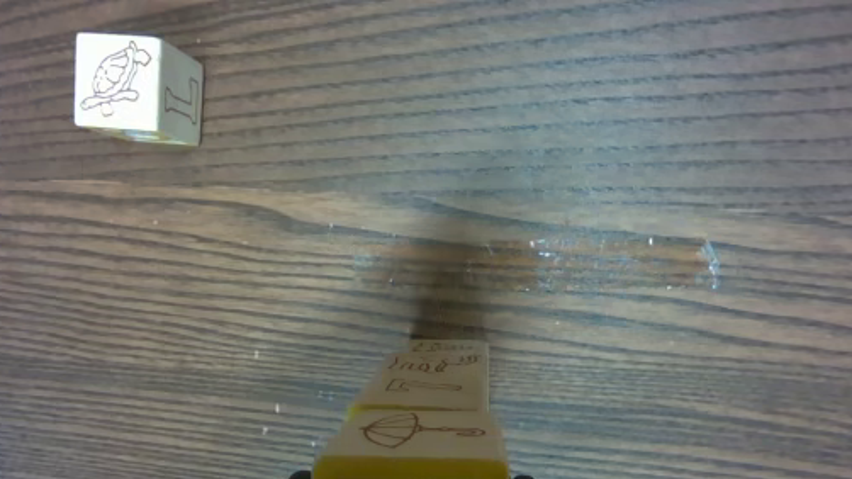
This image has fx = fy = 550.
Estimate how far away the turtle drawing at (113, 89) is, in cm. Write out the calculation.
Real size ~ 2.5 cm
Opposite edges: (102, 113), (136, 47)
Size in the image = sqrt((136 - 102)**2 + (113 - 47)**2) = 74 px
Distance = focal length * real size / size in the image = 550 * 2.5 / 74 = 18.6 cm
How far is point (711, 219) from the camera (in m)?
0.192
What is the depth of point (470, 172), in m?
0.200
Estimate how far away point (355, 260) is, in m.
0.208
